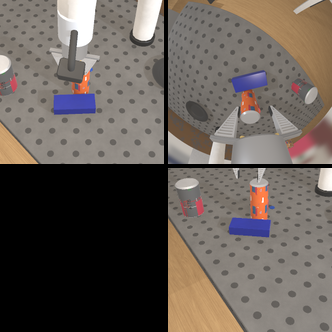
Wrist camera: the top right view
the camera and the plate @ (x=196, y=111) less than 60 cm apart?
yes
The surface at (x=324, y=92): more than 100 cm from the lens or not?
yes
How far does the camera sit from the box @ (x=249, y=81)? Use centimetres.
Looks like 25 cm.
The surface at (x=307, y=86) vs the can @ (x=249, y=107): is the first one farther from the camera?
yes
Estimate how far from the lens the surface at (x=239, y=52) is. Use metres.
Close to 0.25 m.
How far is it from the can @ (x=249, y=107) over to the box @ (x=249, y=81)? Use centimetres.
10 cm or so.
